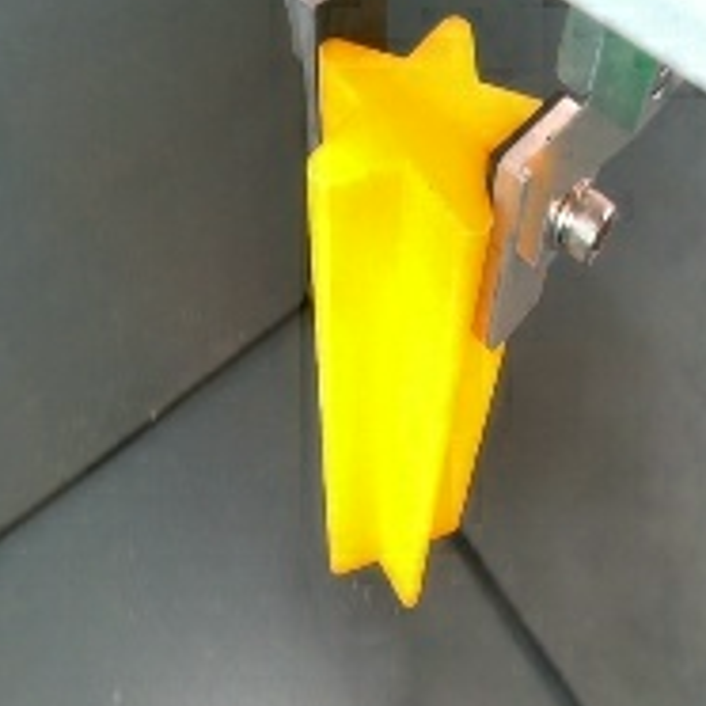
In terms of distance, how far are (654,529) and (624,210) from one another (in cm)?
11.3

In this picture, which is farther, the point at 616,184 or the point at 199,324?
the point at 199,324

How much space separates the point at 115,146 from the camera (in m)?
0.314

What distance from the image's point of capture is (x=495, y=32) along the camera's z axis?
0.316 metres

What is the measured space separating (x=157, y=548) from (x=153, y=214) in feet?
0.443

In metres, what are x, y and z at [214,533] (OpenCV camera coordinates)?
(-0.074, 0.073, 0.325)

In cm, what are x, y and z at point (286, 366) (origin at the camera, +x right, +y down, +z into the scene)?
(-4.0, 0.6, 36.7)

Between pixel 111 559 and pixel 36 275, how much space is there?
4.59 inches

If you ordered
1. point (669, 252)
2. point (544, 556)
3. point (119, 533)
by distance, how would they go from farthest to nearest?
1. point (119, 533)
2. point (544, 556)
3. point (669, 252)

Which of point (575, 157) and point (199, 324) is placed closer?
point (575, 157)

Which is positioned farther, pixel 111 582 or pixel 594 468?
pixel 111 582

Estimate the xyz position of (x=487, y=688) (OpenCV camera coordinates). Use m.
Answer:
(0.068, 0.127, 0.297)

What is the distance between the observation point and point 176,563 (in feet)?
1.042

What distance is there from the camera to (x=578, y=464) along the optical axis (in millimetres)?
286

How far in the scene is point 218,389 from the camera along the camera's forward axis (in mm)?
359

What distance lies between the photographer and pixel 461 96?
0.438 ft

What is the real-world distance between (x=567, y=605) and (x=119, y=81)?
0.302 meters

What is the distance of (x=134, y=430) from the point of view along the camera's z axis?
13.35 inches

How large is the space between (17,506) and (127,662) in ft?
0.281

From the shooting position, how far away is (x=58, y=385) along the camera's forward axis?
317mm

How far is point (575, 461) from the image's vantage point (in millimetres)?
287

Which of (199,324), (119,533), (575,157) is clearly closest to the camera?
(575,157)

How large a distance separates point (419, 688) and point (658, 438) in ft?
0.484
